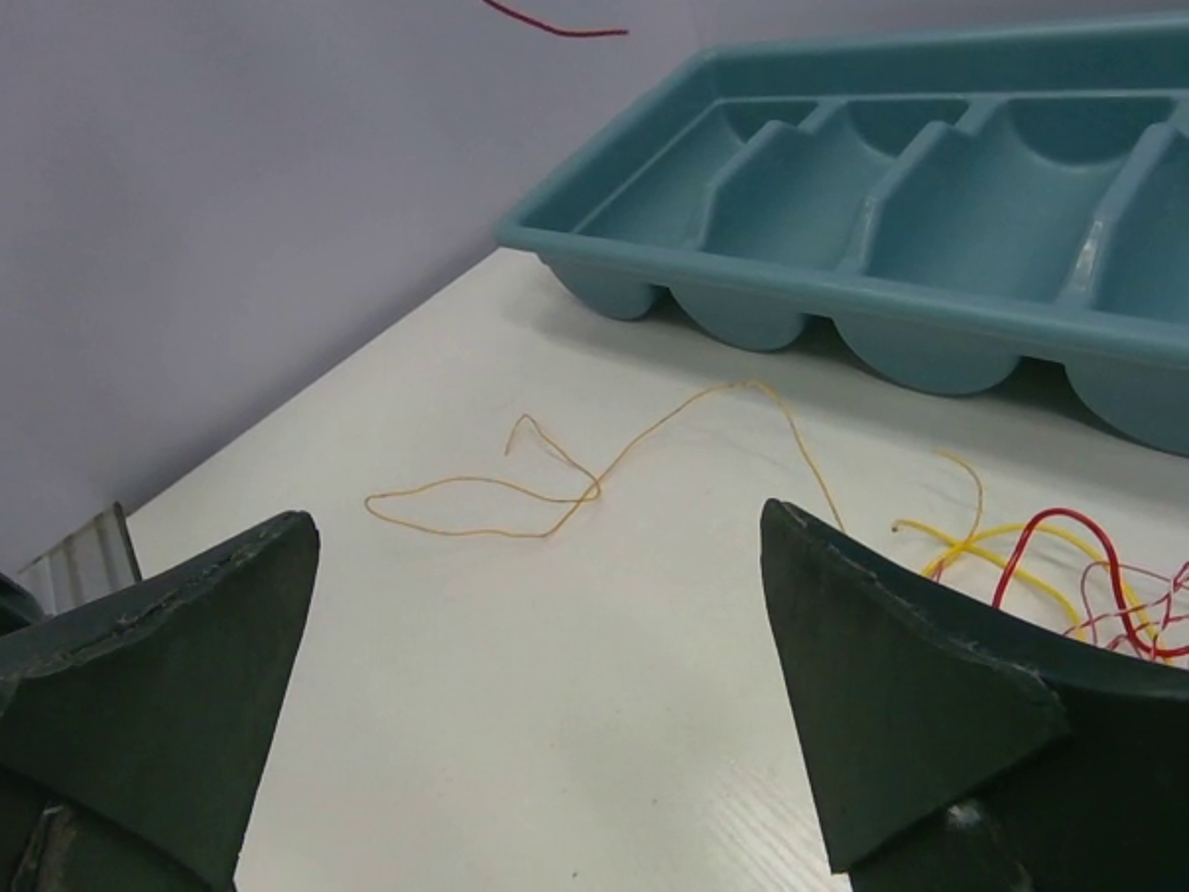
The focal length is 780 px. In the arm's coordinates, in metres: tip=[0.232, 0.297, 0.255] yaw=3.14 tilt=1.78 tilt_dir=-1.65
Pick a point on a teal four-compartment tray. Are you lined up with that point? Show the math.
Teal four-compartment tray: pixel (914, 184)
Going straight down, the gripper lands: below the image
Error right in the image ≈ 0.186 m
Error up in the image ≈ 0.361 m
Image right, in the arm's axes = (cos(yaw), sin(yaw)) = (cos(3.14), sin(3.14)) = (-1.000, 0.002)
Image up, in the arm's axes = (-sin(yaw), cos(yaw)) = (-0.002, -1.000)
Move = error right × image right + error up × image up = 0.186 × (-1.000, 0.002) + 0.361 × (-0.002, -1.000) = (-0.187, -0.361) m
New position = tip + move = (0.232, 0.297) + (-0.187, -0.361) = (0.045, -0.064) m
Length of the move = √((-0.187)² + (-0.361)²) = 0.407 m
Lined up (within 0.02 m)? 0.407 ≥ 0.02, so no
